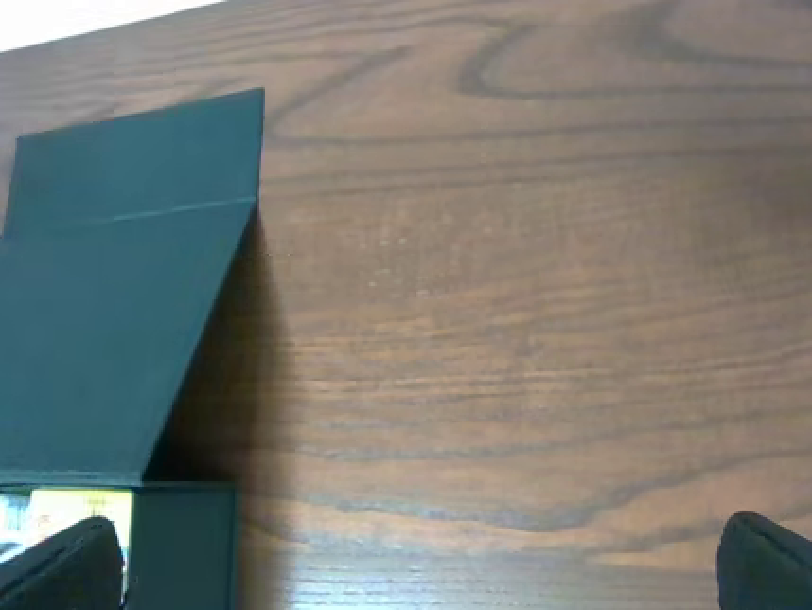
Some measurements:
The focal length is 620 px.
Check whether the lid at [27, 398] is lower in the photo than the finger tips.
No.
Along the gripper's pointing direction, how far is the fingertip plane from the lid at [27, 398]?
199 millimetres.
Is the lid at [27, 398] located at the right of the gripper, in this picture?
No.
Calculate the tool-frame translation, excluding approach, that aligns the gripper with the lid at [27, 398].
Left 199 millimetres, then down 88 millimetres.
